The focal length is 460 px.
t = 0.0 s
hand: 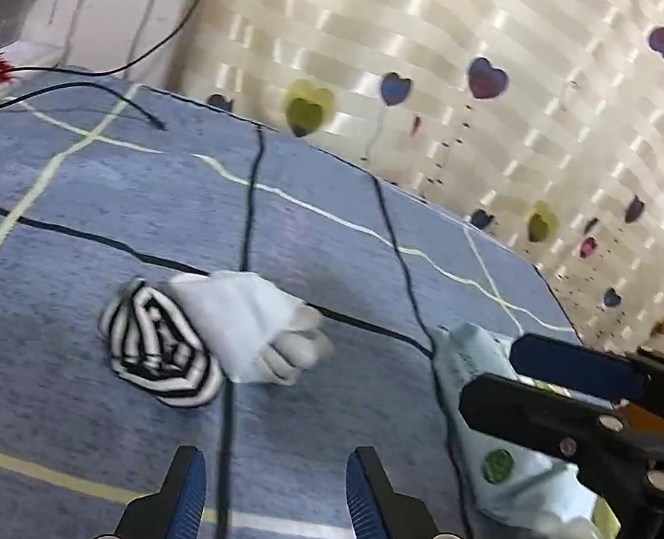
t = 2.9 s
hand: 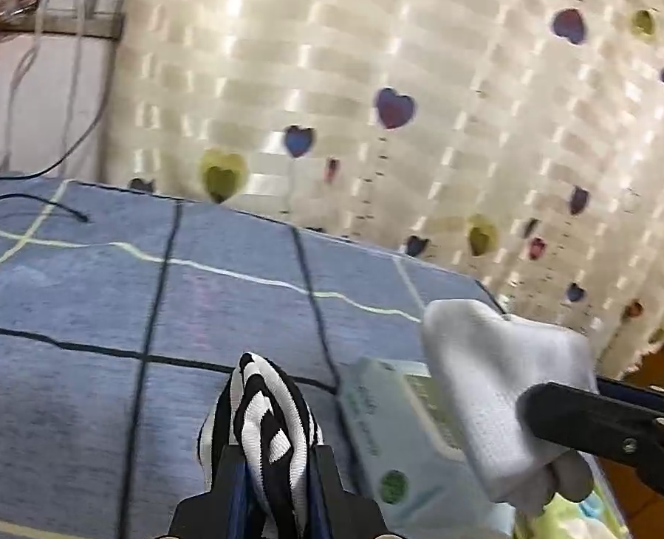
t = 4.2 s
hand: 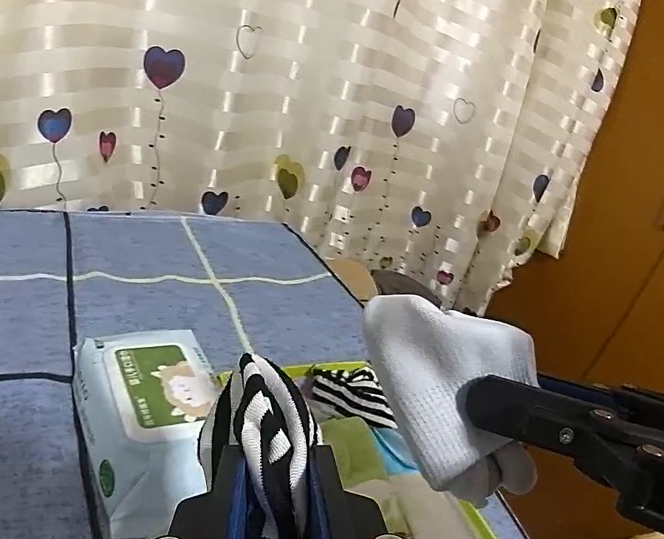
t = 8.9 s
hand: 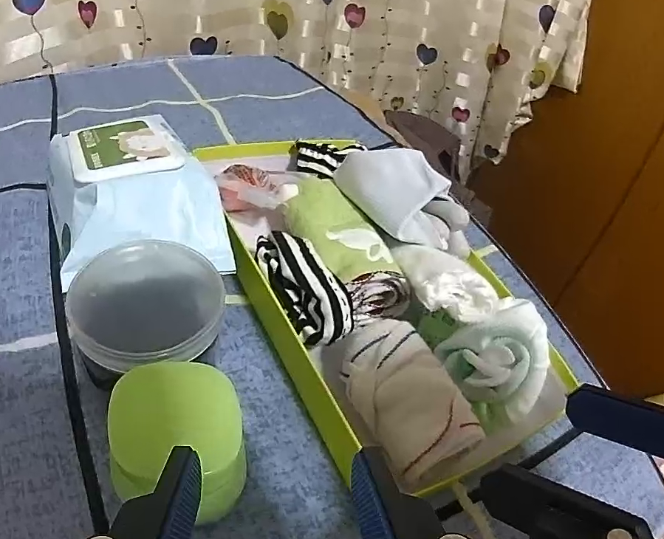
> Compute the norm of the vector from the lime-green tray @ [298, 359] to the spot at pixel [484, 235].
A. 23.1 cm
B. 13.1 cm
A
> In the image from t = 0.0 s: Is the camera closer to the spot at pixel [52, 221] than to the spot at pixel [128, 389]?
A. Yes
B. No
B
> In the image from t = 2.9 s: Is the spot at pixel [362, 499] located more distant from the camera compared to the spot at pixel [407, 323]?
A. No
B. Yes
A
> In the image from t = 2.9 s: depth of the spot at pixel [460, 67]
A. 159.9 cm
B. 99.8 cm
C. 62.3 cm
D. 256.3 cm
C
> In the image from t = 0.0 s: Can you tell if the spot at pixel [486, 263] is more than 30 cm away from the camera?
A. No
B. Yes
B
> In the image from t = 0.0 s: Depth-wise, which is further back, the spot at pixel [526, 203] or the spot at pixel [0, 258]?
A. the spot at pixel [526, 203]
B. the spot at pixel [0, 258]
A
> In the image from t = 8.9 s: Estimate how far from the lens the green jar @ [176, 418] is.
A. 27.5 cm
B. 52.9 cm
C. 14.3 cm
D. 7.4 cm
C
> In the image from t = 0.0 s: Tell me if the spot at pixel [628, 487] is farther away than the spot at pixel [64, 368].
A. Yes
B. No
B
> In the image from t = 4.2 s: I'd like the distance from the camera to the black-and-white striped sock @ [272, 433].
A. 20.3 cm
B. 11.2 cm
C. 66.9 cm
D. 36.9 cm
B
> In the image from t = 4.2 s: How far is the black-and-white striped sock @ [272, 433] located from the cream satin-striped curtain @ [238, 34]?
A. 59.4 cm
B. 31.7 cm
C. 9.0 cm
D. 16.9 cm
A
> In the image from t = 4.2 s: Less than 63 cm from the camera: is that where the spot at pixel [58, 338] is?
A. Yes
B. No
A
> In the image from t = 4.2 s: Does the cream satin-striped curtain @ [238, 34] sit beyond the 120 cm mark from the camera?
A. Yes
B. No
B
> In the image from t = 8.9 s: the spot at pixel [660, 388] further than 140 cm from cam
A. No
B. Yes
A
